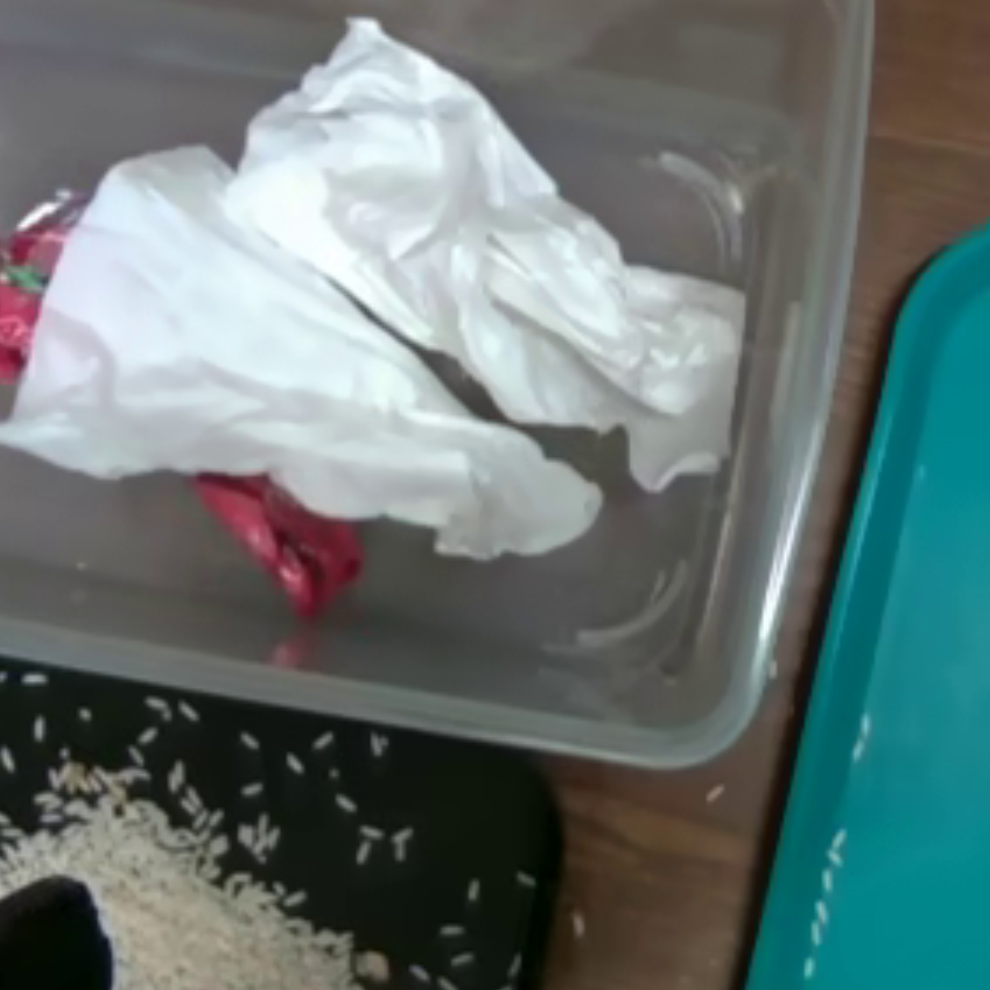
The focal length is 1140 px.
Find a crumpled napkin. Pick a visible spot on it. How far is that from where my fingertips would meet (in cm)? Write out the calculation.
Where the fingertips would meet: at (643, 944), depth ≈ 9.5 cm
Crumpled napkin: at (337, 327), depth ≈ 30.8 cm
Ahead = object depth − fingertip depth = 30.8 − 9.5 = 21.3 cm
Right of the fingertips ≈ -8.5 cm
Down from the fingertips ≈ -9.2 cm
Total distance = √(ahead² + right² + down²) = √(21.3² + (-8.5)² + (-9.2)²) = 24.7 cm
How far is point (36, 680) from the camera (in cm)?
33.9
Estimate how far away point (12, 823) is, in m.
0.34
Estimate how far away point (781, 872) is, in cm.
32.1
